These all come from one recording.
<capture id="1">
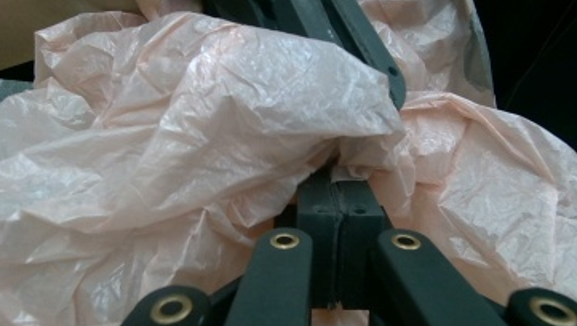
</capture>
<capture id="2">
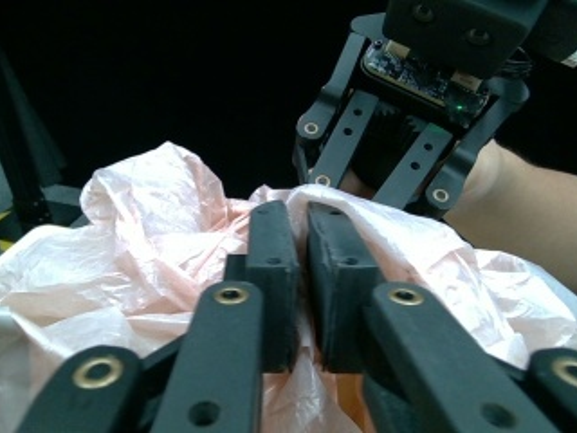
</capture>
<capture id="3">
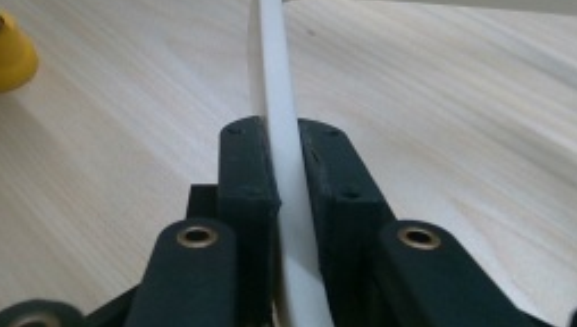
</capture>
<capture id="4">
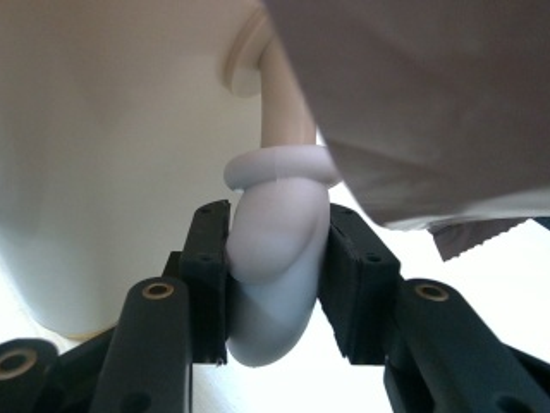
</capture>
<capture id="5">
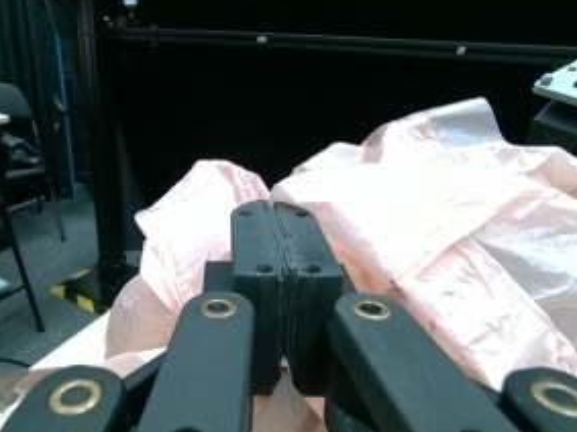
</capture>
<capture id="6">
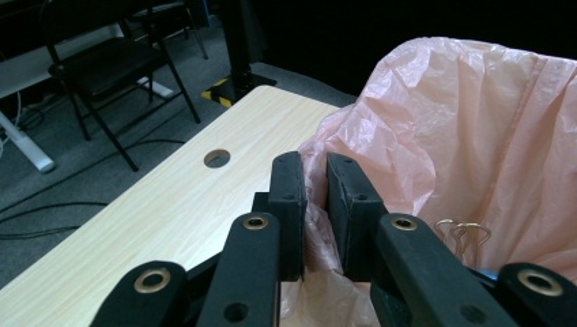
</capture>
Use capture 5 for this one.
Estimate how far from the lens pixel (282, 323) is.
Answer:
about 0.09 meters
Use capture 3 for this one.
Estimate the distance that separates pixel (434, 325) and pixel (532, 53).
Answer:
about 0.25 meters
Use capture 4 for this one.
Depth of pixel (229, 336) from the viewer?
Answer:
about 0.09 meters
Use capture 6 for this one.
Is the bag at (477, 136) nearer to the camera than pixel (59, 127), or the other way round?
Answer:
the bag at (477, 136)
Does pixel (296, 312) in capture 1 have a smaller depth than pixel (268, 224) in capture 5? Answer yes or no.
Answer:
yes
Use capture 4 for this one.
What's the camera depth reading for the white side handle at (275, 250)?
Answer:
about 0.08 meters
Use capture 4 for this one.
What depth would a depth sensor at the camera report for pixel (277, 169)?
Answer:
about 0.09 meters
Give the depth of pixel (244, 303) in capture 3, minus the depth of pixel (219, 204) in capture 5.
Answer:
-0.08 meters
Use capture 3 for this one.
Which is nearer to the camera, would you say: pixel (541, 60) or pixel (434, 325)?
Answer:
pixel (434, 325)
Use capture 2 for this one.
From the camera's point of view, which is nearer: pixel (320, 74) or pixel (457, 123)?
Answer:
pixel (457, 123)
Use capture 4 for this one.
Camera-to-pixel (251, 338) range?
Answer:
about 0.09 meters
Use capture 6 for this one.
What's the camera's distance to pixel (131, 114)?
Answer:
about 1.74 meters
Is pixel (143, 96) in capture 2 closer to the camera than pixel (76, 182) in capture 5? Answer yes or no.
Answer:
yes
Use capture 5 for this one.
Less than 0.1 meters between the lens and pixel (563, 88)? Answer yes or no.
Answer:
no
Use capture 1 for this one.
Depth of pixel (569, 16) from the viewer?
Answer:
about 1.30 meters
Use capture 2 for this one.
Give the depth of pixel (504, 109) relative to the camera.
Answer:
about 0.16 meters
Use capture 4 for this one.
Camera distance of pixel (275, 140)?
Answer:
about 0.10 meters
